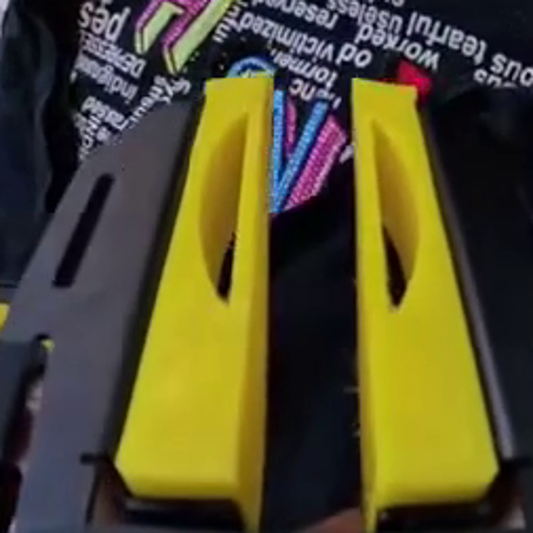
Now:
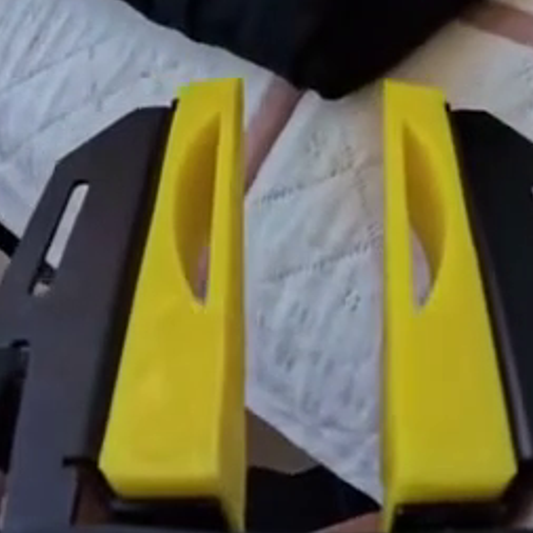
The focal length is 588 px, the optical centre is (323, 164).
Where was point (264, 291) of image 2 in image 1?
out of view
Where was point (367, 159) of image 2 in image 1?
out of view
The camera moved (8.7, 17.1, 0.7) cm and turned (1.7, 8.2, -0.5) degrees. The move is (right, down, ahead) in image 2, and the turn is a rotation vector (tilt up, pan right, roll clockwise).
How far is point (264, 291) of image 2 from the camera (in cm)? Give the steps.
Match in image 1: out of view, so can't triangulate
Depth ≈ 17.9 cm
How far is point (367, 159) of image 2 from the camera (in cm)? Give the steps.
Match in image 1: out of view, so can't triangulate
Depth ≈ 17.2 cm
